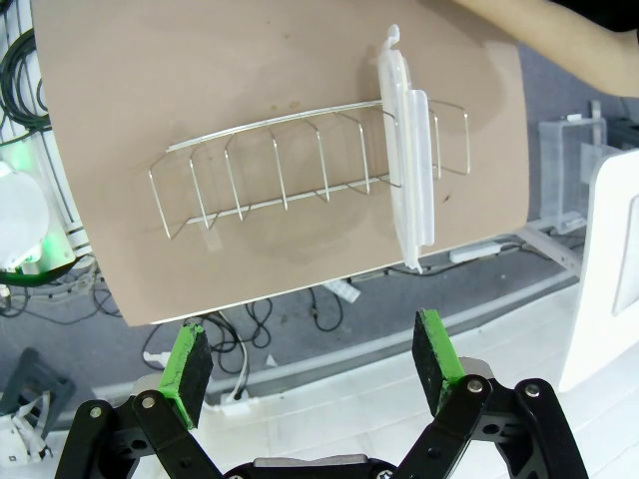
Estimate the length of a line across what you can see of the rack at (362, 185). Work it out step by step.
Physical size ≈ 10.9 cm
Edge pixels: (265, 119), (285, 210)
Apparent size = sqrt((285 - 265)^2 + (210 - 119)^2) = 93 px
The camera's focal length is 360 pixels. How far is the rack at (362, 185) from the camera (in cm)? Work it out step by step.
Distance from the camera = focal length * physical size / apparent size = 360 * 10.9 / 93 = 42.2 cm
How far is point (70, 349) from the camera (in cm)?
157.1
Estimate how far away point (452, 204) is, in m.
0.456
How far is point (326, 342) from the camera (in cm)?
173.1
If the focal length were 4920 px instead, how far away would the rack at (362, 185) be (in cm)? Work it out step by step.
Distance from the camera = focal length * physical size / apparent size = 4920 * 10.9 / 93 = 576.6 cm
